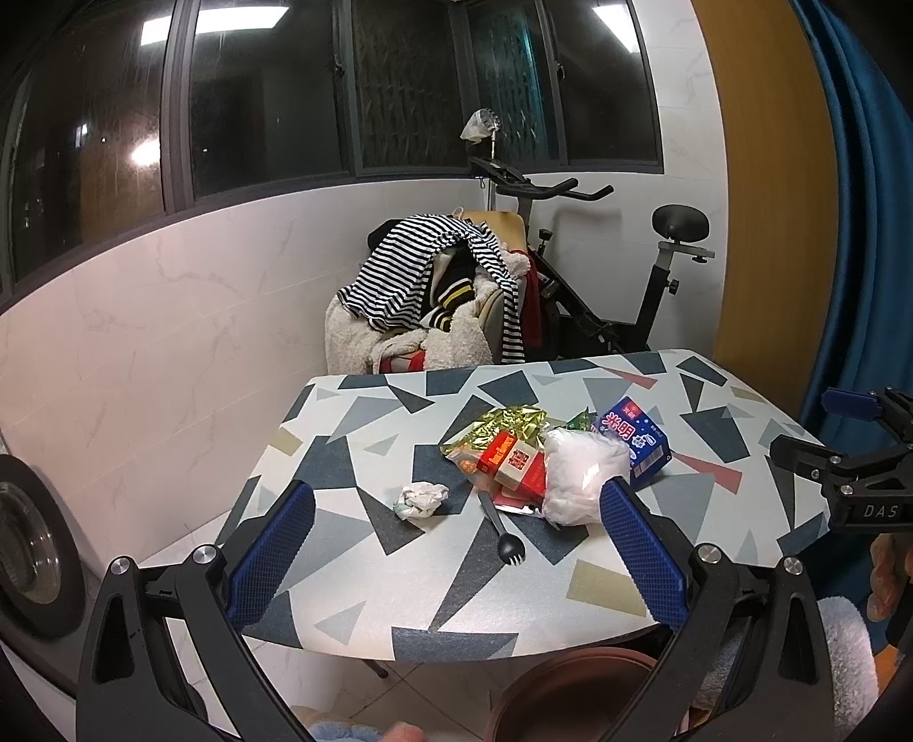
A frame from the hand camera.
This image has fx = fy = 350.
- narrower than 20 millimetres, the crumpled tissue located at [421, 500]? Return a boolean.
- False
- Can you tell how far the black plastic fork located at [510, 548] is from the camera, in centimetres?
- 34.8 centimetres.
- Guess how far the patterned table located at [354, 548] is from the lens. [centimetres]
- 36.7 centimetres.
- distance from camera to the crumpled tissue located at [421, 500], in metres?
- 0.386 metres.
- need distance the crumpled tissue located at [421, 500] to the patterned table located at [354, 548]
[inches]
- 4.0 inches.
